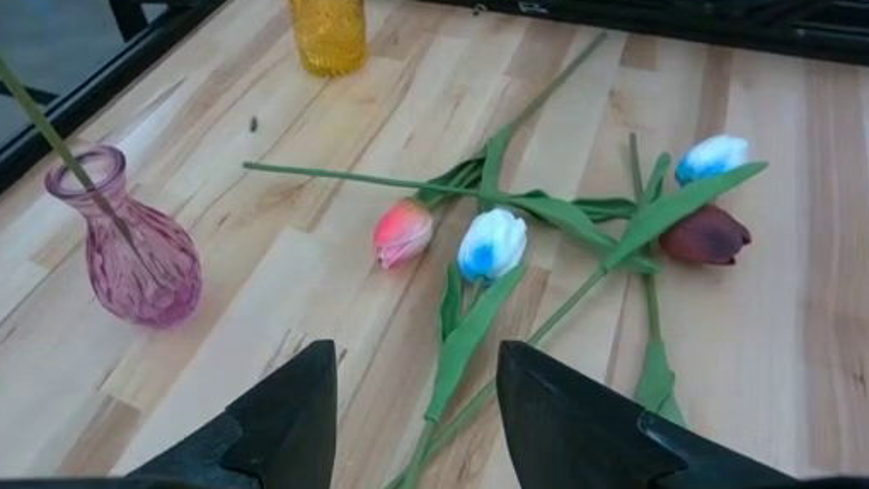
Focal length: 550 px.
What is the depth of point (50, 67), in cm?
217.2
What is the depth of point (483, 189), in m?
0.370
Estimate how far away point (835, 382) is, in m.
0.286
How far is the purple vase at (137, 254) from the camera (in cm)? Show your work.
Physical size ≈ 10.7 cm
Edges: (88, 149), (171, 325)
Apparent size = √((171 - 88)² + (325 - 149)²) = 195 px
Distance = focal length · physical size / apparent size = 550 · 10.7 / 195 = 30.2 cm
